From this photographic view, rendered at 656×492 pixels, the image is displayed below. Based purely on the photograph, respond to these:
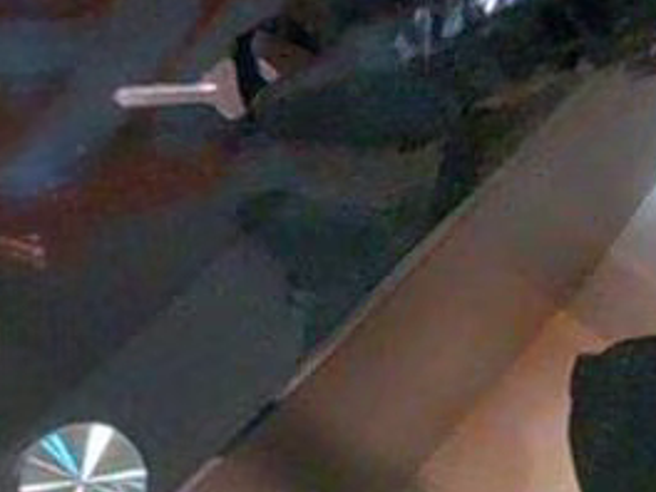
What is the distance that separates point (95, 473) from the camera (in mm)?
209

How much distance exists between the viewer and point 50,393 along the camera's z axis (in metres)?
0.217

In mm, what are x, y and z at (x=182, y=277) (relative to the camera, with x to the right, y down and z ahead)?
(-34, 7, 234)

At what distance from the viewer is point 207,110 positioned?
25.8cm

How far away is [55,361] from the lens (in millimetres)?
221

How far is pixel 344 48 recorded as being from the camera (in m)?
0.223

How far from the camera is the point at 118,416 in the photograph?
0.710 feet

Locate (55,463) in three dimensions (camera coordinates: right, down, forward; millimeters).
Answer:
(-58, 47, 209)

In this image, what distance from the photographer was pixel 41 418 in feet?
0.701

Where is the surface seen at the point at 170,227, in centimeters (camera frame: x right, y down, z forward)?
(-3.8, -0.4, 24.0)

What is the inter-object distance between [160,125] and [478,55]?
0.284ft

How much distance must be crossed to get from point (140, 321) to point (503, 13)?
0.330 feet

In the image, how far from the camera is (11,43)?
27.0cm

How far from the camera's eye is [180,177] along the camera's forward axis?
0.247 m

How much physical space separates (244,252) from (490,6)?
7.9 cm
